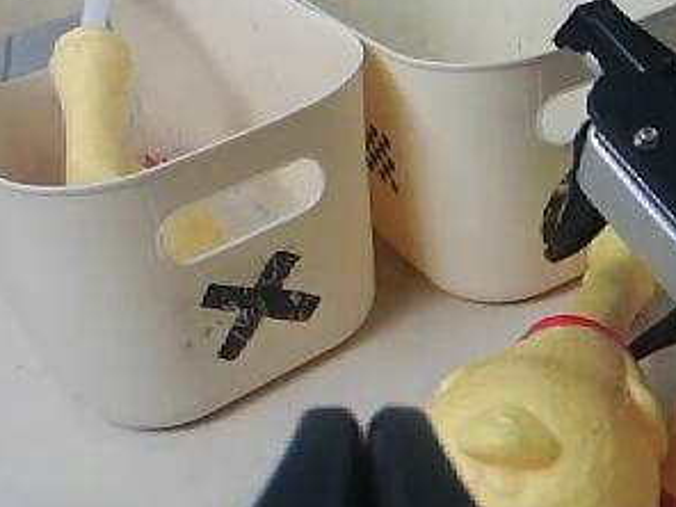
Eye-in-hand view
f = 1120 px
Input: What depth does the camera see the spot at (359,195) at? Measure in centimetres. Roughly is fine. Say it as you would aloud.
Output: fifty-three centimetres
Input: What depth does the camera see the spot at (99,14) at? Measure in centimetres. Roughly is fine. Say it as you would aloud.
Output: sixty centimetres
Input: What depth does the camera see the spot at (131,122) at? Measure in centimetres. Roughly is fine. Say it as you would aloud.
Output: seventy centimetres
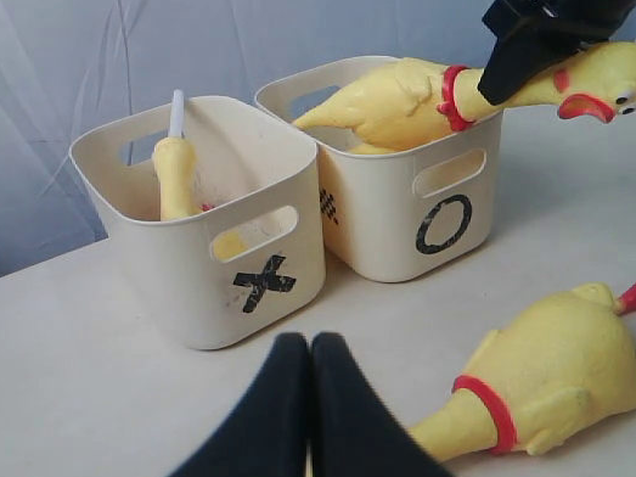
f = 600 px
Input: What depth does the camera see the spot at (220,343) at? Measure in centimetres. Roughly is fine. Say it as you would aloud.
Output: fifty-two centimetres
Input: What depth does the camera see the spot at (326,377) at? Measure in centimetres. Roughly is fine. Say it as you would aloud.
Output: ten centimetres
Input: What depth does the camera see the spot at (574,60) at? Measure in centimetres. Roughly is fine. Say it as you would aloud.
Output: forty-two centimetres
